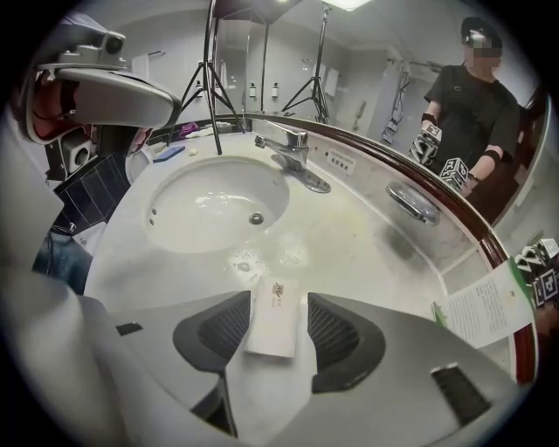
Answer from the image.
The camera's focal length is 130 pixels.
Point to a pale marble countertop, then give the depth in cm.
[349, 241], 21 centimeters
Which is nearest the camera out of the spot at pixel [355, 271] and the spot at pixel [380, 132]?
The spot at pixel [355, 271] is closest.
